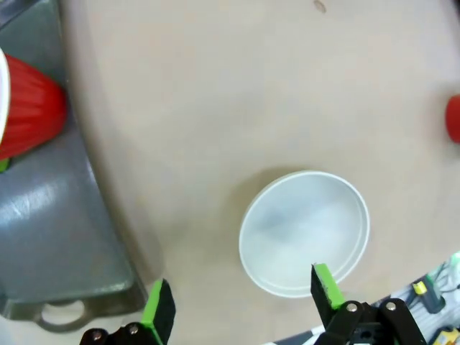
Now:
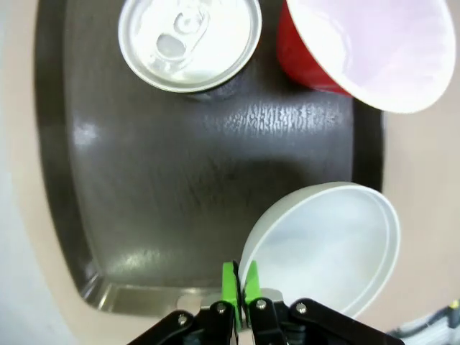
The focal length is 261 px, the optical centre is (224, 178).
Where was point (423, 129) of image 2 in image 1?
[165, 101]
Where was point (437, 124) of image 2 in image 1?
[195, 84]
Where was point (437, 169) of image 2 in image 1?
[224, 140]
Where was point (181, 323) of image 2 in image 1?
on the gripper
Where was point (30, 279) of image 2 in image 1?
out of view
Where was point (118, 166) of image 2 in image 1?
out of view
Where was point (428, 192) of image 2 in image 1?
[220, 175]
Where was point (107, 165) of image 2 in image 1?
out of view
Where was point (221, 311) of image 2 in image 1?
on the gripper
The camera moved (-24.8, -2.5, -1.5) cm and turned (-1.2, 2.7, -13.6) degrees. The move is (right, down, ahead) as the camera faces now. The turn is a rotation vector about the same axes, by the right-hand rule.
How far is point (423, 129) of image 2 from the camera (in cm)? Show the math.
Same point in image 1: (165, 101)
Lens distortion: too large to triangulate
Depth ≈ 21.2 cm
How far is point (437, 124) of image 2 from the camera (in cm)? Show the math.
Same point in image 1: (195, 84)
Lens distortion: too large to triangulate
Depth ≈ 21.4 cm
